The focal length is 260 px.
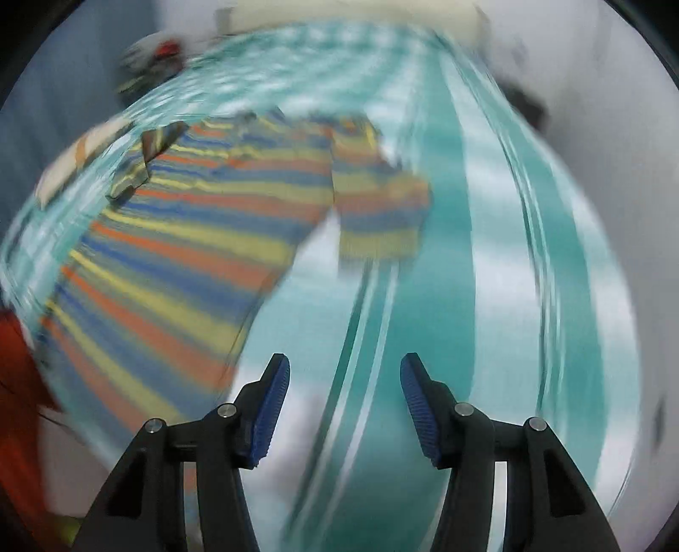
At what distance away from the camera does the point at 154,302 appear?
192mm

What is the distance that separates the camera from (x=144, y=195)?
277 mm

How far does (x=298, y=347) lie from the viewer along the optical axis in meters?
0.182

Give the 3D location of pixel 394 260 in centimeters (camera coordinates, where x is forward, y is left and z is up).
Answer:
(22.0, -4.4, 2.6)

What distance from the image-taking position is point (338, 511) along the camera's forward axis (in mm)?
125

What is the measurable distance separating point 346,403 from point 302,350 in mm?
49

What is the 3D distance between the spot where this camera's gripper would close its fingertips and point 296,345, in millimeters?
63

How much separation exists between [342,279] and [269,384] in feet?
0.425

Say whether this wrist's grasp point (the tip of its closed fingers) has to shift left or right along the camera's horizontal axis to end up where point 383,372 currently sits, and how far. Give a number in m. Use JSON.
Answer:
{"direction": "right", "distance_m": 0.027}

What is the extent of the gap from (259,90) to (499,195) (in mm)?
610

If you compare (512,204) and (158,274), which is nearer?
(158,274)

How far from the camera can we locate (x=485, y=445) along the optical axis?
58 millimetres

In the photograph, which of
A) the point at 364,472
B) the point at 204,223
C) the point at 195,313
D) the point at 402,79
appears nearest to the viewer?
the point at 364,472

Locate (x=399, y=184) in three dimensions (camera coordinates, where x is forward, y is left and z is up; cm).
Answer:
(26.9, -6.4, 11.9)

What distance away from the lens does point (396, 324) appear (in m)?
0.191

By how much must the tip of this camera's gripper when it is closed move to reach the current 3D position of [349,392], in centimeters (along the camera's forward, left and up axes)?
(3.7, -0.4, -3.1)

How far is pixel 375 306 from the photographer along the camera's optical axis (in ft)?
0.653

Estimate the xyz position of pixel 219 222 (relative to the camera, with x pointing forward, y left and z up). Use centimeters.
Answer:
(24.1, 12.6, 7.1)

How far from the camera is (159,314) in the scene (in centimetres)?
18.6

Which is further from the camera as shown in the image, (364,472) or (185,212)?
(185,212)

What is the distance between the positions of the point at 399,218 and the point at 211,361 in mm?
208

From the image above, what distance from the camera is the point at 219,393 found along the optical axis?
0.158 m

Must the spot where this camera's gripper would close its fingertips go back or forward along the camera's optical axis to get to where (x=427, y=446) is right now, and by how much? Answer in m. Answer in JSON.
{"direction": "back", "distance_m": 0.056}

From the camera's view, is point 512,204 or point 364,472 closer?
point 364,472

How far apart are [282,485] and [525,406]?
0.187 meters

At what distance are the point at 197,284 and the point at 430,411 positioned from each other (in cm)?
20.4

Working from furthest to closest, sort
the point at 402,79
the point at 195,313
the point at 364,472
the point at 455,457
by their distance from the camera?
the point at 402,79, the point at 195,313, the point at 364,472, the point at 455,457
